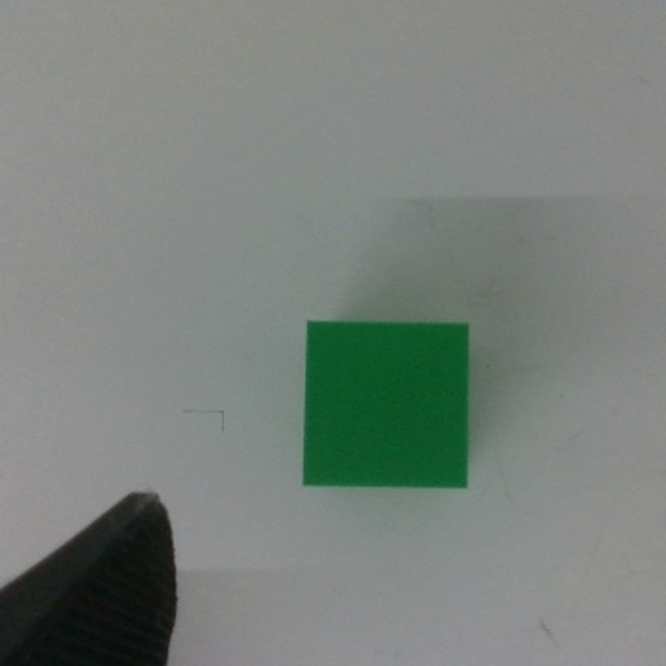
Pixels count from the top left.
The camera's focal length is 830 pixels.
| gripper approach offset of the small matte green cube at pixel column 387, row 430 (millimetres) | 122 |
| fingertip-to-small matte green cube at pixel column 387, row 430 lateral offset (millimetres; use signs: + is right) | -3 |
